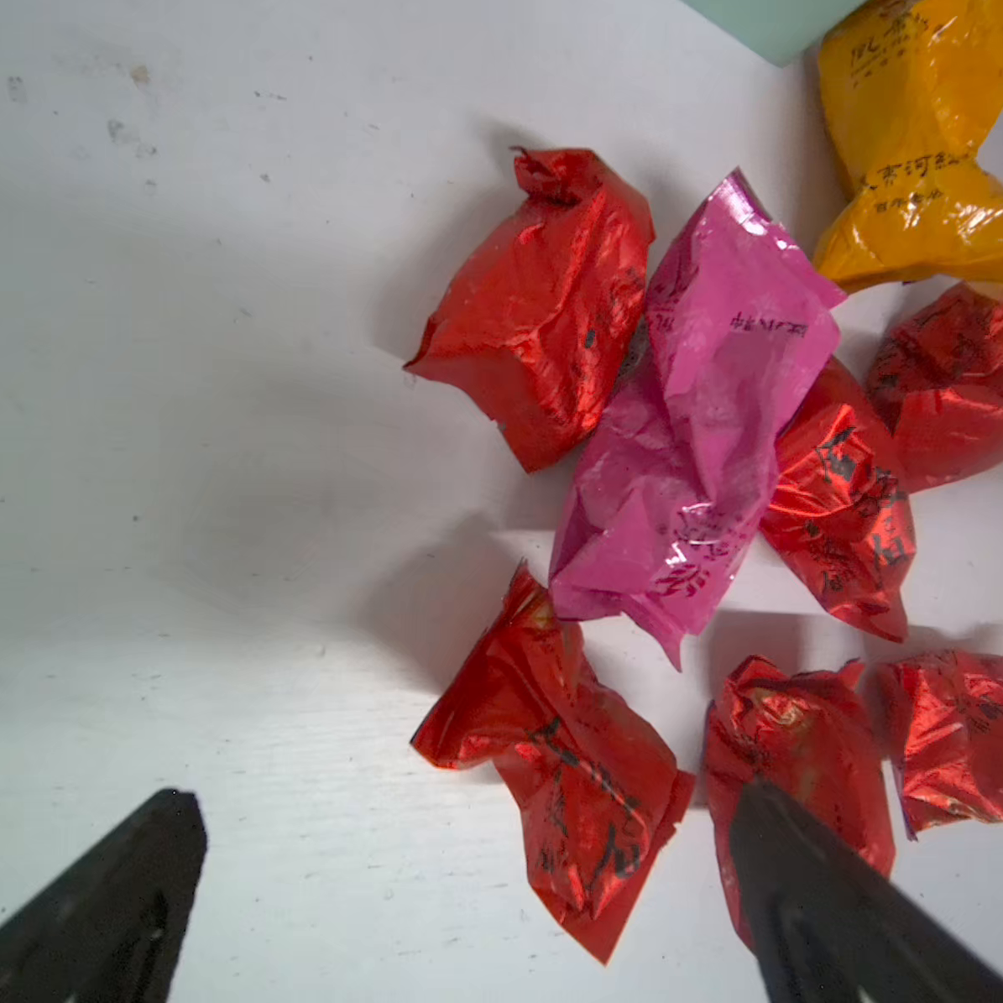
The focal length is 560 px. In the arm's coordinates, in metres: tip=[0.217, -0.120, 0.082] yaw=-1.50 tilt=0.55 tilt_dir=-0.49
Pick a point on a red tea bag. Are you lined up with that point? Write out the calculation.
Red tea bag: at (836, 525)
Spot straight below the gripper: (420, 714)
Gap right in the picture ≈ 0.138 m
Gap up in the picture ≈ 0.039 m
Picture right, in the arm's axes = (cos(yaw), sin(yaw)) = (cos(-1.50), sin(-1.50)) = (0.071, -0.997)
Picture up, in the arm's axes = (-sin(yaw), cos(yaw)) = (0.997, 0.071)
Move = gap right × picture right + gap up × picture up = 0.138 × (0.071, -0.997) + 0.039 × (0.997, 0.071) = (0.049, -0.135) m
Goal = tip + move = (0.217, -0.120) + (0.049, -0.135) = (0.266, -0.255) m
Distance to move = √(0.049² + (-0.135)²) = 0.144 m
Lined up (within 0.02 m)? 0.144 ≥ 0.02, so no
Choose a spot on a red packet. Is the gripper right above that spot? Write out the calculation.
Red packet: at (534, 322)
Spot straight below the gripper: (420, 714)
Gap right in the picture ≈ 0.029 m
Gap up in the picture ≈ 0.090 m
Picture right, in the arm's axes = (cos(yaw), sin(yaw)) = (cos(-1.50), sin(-1.50)) = (0.071, -0.997)
Picture up, in the arm's axes = (-sin(yaw), cos(yaw)) = (0.997, 0.071)
Move = gap right × picture right + gap up × picture up = 0.029 × (0.071, -0.997) + 0.090 × (0.997, 0.071) = (0.092, -0.023) m
Goal = tip + move = (0.217, -0.120) + (0.092, -0.023) = (0.309, -0.143) m
Distance to move = √(0.092² + (-0.023)²) = 0.095 m
Lined up (within 0.02 m)? 0.095 ≥ 0.02, so no
